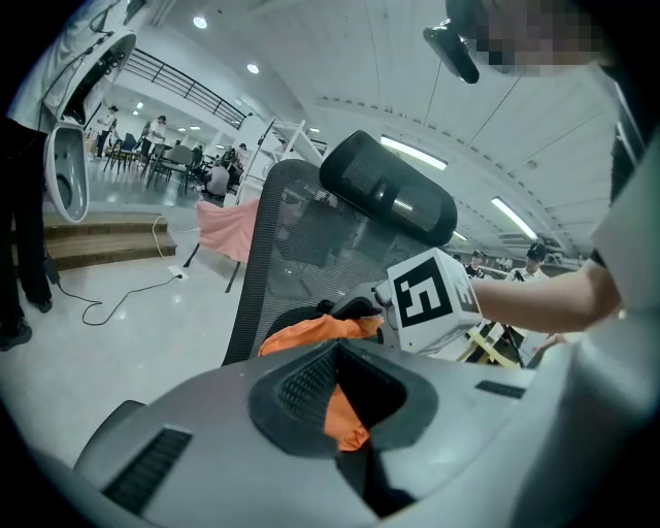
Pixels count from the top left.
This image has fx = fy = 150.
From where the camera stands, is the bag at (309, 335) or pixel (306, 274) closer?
bag at (309, 335)

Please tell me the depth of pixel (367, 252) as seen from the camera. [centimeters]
36.1

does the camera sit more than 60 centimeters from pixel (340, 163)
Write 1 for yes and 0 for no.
0

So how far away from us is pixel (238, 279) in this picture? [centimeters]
138.0

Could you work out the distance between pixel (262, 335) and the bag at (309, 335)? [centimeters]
13.8

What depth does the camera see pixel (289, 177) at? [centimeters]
28.4

